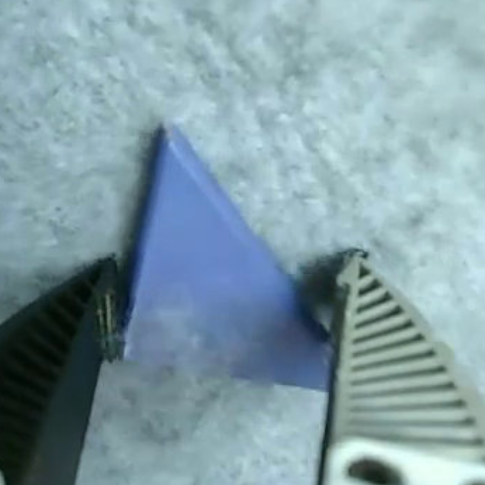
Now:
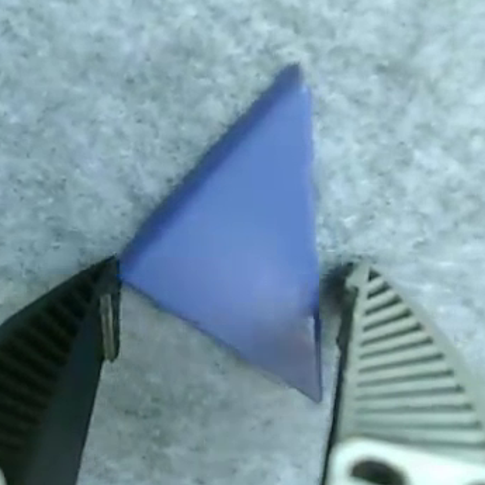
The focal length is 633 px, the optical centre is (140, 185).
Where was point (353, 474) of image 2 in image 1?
on the gripper
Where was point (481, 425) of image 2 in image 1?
on the gripper
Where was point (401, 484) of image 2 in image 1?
on the gripper
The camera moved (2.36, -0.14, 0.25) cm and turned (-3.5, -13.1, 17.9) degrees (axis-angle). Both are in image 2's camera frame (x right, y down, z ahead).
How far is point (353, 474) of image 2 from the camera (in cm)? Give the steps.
In image 1: it moves with the camera, so can't triangulate
Depth by eye ~ 7.4 cm
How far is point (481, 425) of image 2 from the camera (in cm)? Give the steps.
In image 1: it moves with the camera, so can't triangulate
Depth by eye ~ 8.0 cm
